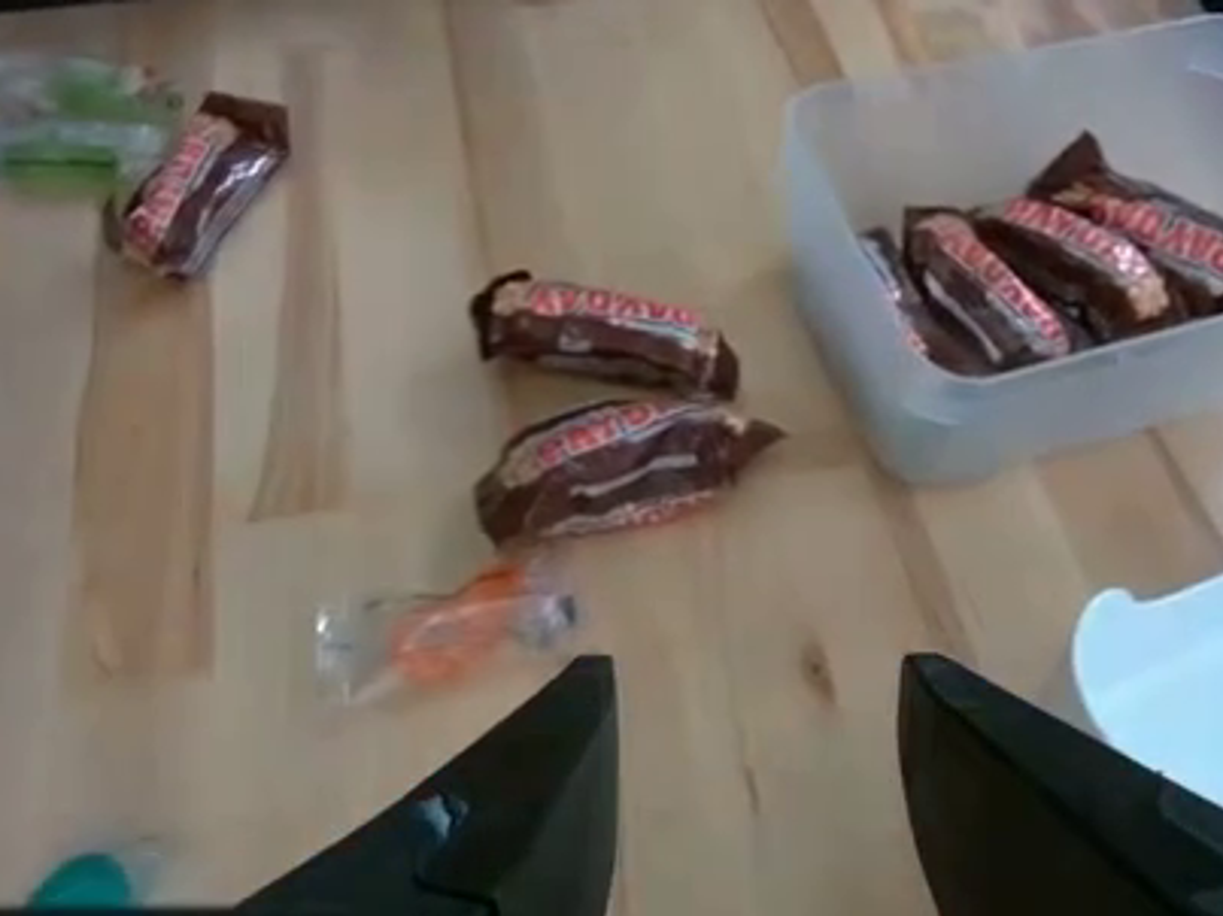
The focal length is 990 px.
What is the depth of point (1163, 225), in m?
0.351
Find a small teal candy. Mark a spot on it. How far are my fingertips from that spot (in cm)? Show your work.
Where the fingertips would meet: pixel (790, 710), depth ≈ 10.9 cm
Small teal candy: pixel (92, 884), depth ≈ 25.1 cm
Forward = object depth - fingertip depth = 25.1 - 10.9 = 14.2 cm
Right of the fingertips ≈ -16.5 cm
Down from the fingertips ≈ 6.9 cm
Straight-line distance = sqrt(forward^2 + right^2 + down^2) = sqrt(14.2^2 + (-16.5)^2 + 6.9^2) = 22.8 cm
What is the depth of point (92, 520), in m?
0.308
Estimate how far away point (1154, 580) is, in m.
0.313
